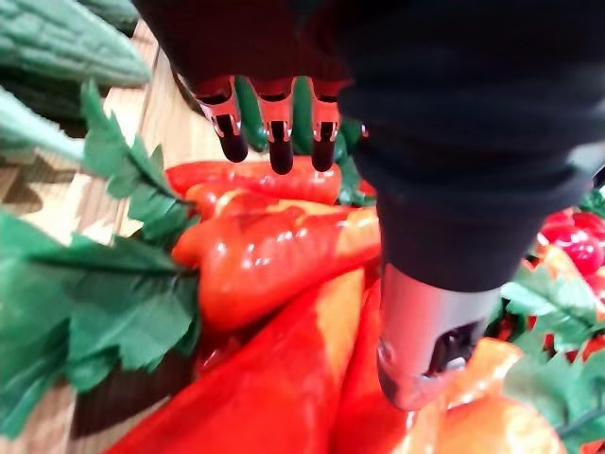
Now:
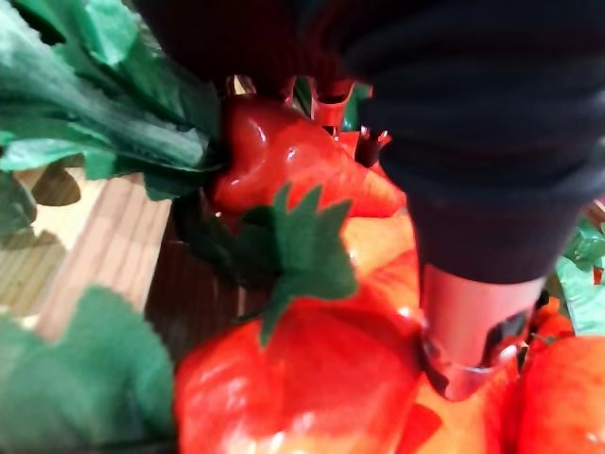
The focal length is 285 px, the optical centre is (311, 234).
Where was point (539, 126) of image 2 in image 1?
on the gripper
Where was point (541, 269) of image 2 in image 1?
on the gripper
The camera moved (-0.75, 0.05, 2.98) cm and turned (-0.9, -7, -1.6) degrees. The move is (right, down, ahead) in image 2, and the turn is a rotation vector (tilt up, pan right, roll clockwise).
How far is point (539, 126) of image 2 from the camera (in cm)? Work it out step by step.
Match in image 1: it moves with the camera, so can't triangulate
Depth ≈ 4.4 cm
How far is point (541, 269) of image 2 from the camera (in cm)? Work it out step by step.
Match in image 1: it moves with the camera, so can't triangulate
Depth ≈ 6.4 cm
